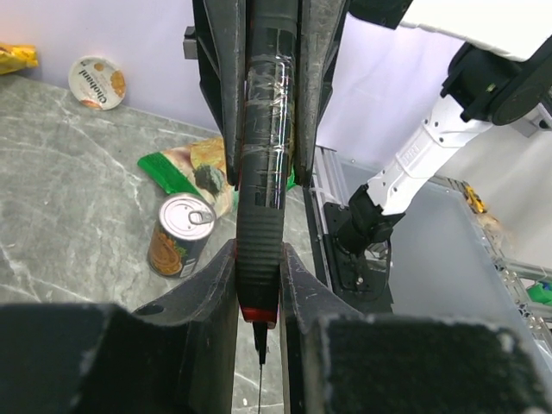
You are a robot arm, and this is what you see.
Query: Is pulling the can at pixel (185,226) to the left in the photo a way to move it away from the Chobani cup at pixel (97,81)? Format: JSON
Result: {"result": "no"}
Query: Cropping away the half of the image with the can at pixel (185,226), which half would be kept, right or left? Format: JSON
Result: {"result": "right"}
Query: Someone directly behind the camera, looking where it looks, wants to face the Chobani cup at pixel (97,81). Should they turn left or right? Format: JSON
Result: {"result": "left"}
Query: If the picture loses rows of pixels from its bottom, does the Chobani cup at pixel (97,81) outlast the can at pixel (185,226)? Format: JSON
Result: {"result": "yes"}
